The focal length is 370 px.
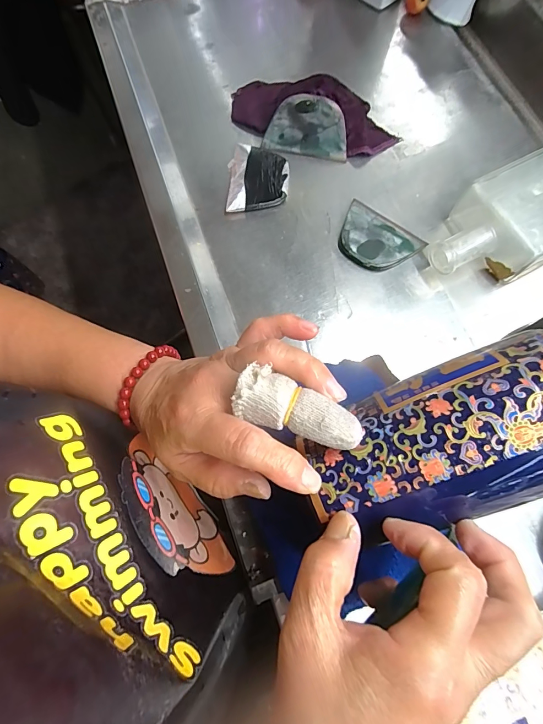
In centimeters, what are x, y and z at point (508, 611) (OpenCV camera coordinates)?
(10.0, 10.6, 15.8)

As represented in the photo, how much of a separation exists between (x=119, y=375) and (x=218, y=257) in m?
0.16

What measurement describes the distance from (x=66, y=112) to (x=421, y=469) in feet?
4.78

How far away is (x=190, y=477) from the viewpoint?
0.707 ft

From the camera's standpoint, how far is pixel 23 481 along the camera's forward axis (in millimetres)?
173

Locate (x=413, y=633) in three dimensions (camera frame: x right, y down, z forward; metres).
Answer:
(0.055, 0.105, 0.144)

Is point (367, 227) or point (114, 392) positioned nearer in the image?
point (114, 392)

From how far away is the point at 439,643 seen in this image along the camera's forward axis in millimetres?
139

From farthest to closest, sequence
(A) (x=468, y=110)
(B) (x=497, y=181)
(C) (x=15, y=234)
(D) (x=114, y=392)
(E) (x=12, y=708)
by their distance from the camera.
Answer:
(C) (x=15, y=234) > (A) (x=468, y=110) > (B) (x=497, y=181) > (D) (x=114, y=392) > (E) (x=12, y=708)

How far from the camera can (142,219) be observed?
102.5 centimetres

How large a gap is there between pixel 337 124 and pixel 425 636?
0.43 meters

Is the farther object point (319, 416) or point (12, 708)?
point (319, 416)

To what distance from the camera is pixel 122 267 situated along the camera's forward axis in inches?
40.51

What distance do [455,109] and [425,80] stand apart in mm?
56

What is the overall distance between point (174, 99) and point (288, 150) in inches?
6.05

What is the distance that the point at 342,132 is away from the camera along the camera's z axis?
387mm

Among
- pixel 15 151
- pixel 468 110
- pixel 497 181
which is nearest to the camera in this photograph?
pixel 497 181

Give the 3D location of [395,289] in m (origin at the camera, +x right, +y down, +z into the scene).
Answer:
(0.117, -0.068, 0.351)

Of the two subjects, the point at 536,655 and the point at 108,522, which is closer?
the point at 108,522

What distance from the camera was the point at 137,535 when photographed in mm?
214

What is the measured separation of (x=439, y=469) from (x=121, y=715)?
0.16m

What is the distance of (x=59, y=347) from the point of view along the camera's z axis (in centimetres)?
26.4

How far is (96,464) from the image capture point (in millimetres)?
213
